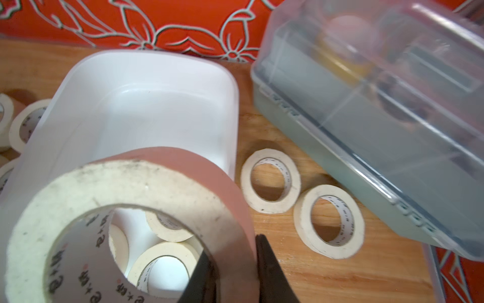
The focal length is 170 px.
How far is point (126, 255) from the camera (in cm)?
29.6
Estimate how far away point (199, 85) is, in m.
0.40
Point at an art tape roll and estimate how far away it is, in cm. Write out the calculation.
Position in the image: (268, 156)
Edges: (240, 181), (300, 181)
Span in pixels = 300 − 240 = 60 px
Actual span ≈ 11.7 cm
Depth = focal length × actual span / span in pixels = 170 × 11.7 / 60 = 33.1 cm
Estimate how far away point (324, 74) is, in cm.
22.8
